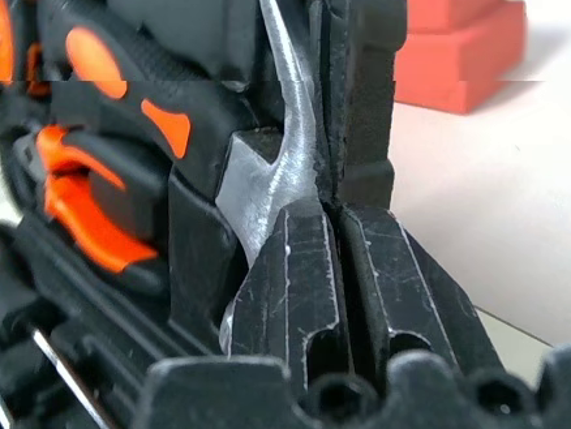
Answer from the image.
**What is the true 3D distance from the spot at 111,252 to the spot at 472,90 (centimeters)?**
Around 29.3 cm, point to point.

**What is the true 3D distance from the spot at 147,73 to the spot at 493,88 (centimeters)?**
Around 33.0 cm, point to point.

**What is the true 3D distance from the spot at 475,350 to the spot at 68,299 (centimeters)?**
Around 17.2 cm, point to point.

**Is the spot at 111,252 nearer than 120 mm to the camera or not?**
Nope.

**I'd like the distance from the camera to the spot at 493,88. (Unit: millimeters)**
Its depth is about 404 mm.

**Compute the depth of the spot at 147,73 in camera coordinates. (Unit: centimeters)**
Approximately 15.4 cm.

